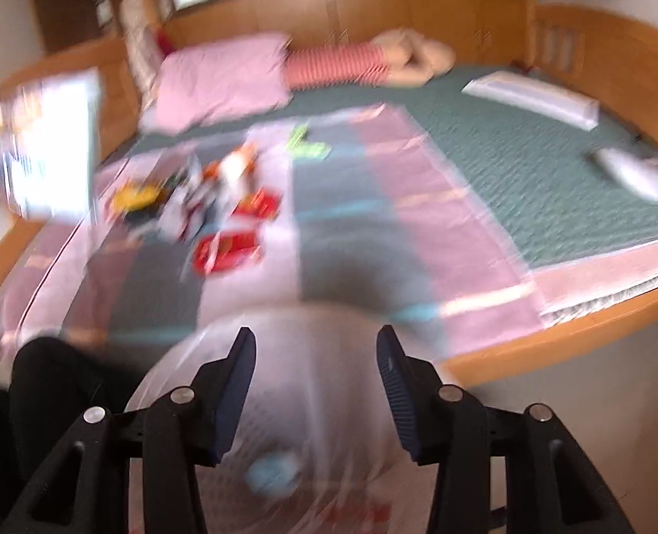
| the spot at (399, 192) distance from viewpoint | 50.8 cm |
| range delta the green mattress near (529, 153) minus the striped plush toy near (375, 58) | -45.6 cm |
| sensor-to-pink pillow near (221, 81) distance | 93.8 cm |
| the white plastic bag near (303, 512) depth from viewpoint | 24.0 cm |
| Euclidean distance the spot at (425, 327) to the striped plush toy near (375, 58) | 112.7 cm |
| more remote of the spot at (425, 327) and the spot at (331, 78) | the spot at (331, 78) |
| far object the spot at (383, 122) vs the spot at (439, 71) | the spot at (439, 71) |
